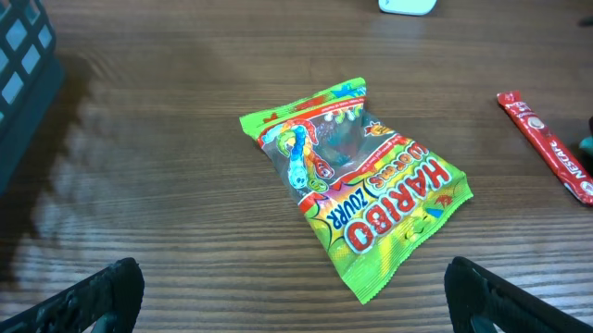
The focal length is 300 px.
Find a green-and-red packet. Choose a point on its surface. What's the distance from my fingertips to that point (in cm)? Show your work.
Where the fingertips would meet: at (293, 273), depth ≈ 9.5 cm
Green-and-red packet: at (377, 191), depth ≈ 24.1 cm
Ahead = object depth − fingertip depth = 24.1 − 9.5 = 14.6 cm
Right of the fingertips ≈ 6.6 cm
Down from the fingertips ≈ -1.5 cm
Straight-line distance = √(ahead² + right² + down²) = √(14.6² + 6.6² + (-1.5)²) = 16.1 cm
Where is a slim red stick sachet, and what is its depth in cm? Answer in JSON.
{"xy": [562, 163], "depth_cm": 30.7}
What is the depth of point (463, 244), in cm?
25.4
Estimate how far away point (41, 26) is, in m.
0.264
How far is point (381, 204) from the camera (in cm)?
23.7
